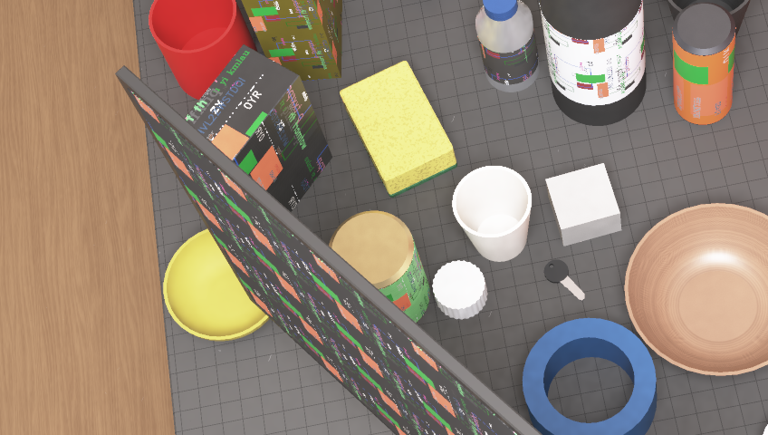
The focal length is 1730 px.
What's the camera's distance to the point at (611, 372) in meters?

Around 1.50 m

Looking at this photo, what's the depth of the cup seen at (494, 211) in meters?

Around 1.57 m

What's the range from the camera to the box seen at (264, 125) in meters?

Around 1.48 m

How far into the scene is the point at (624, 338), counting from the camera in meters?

Around 1.46 m

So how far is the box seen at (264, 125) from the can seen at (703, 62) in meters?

Around 0.38 m

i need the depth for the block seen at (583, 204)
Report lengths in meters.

Around 1.53 m

